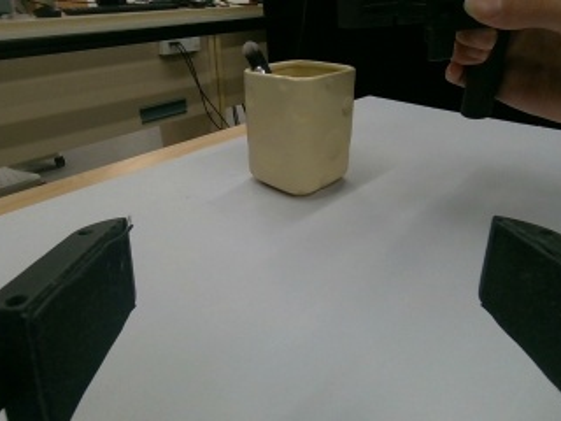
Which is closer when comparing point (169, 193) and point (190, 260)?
point (190, 260)

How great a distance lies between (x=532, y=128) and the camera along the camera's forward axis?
516mm

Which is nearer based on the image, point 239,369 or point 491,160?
point 239,369

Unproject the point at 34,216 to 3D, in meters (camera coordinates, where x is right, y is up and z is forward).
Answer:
(-0.227, -0.006, 0.339)

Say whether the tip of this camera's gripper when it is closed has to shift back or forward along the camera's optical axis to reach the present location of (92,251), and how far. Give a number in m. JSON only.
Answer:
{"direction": "back", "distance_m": 0.036}

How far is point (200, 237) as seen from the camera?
1.003 feet

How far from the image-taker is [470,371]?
0.197 meters

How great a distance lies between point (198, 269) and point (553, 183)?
346 mm

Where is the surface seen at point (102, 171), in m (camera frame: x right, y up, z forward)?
(-0.227, 0.050, 0.475)

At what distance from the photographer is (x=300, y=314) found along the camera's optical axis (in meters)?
0.232

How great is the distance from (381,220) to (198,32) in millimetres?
1184

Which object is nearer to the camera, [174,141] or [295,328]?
[295,328]

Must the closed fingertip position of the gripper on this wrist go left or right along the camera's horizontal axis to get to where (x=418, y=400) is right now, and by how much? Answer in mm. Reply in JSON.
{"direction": "right", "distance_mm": 60}

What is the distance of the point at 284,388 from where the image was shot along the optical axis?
189 mm

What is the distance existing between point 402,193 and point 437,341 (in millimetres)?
177

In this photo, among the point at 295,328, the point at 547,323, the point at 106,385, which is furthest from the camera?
the point at 295,328

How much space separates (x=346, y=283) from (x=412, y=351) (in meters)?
0.063

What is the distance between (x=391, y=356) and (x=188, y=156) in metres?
0.338

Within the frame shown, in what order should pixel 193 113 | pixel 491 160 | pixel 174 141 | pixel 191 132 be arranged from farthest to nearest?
pixel 174 141 > pixel 191 132 > pixel 193 113 > pixel 491 160

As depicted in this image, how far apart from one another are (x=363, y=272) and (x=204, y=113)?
1.531m

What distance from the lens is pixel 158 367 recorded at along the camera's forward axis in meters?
0.200

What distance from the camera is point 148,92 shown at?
4.788 ft

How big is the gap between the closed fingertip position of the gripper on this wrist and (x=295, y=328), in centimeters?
12.5

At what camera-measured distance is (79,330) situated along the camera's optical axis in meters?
0.070

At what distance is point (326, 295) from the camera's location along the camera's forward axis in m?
0.246

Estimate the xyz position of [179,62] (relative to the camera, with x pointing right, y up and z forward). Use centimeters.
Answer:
(-40.2, 59.0, 149.6)

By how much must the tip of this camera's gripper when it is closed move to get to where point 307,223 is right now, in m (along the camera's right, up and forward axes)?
(0.017, -0.003, 0.208)
